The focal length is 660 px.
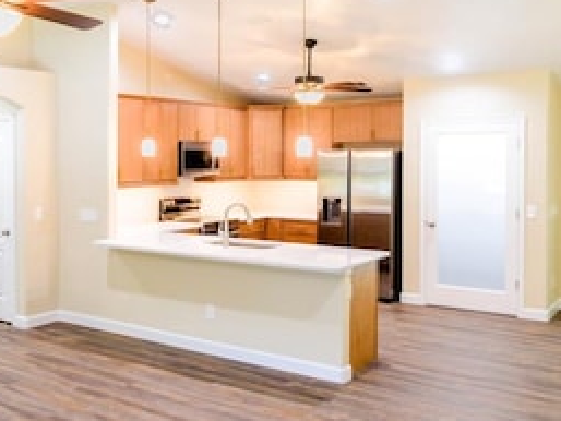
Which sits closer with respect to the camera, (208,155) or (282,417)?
(282,417)

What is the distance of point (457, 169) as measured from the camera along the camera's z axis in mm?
7835

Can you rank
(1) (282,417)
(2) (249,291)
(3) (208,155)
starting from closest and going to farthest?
(1) (282,417) < (2) (249,291) < (3) (208,155)

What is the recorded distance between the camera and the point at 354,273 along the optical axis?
5.29 meters

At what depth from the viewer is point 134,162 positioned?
717 cm

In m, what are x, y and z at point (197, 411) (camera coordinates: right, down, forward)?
(-0.57, 1.34, 4.42)

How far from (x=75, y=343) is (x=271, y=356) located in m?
1.84

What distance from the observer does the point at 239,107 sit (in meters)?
8.96

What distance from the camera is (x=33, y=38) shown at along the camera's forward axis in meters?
6.47

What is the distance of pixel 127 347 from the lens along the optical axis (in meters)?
5.80

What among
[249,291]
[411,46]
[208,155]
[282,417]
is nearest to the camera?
[282,417]

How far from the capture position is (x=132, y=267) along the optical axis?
6130 mm

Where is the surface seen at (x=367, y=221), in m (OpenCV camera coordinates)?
(1.00, 0.12, 8.23)

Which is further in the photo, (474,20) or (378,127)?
(378,127)

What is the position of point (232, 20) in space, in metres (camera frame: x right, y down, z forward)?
(-0.48, -1.82, 6.28)

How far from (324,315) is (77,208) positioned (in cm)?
279

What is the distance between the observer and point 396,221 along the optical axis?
827 centimetres

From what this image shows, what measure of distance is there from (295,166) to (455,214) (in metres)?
2.22

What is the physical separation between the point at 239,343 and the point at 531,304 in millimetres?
3564

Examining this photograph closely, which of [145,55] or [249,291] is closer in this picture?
[249,291]

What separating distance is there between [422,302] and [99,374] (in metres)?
4.27

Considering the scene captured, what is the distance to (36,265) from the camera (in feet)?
20.8

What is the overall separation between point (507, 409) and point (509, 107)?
12.3 feet
